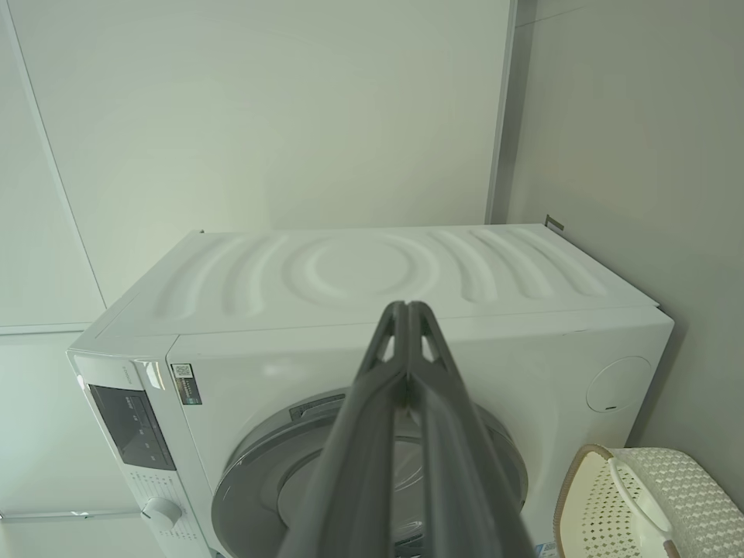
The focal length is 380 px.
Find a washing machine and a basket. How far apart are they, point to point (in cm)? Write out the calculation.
Washing machine: pixel (363, 272), depth ≈ 68.0 cm
Basket: pixel (673, 480), depth ≈ 50.8 cm
Gap in the image plane ≈ 53.3 cm
Depth gap = 68.0 - 50.8 = 17.2 cm
Total distance = √(gap in the image plane² + depth gap²) = √(53.3² + 17.2²) = 56.0 cm
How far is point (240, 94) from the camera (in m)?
0.916
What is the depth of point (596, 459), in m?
0.613
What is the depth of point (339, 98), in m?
0.954
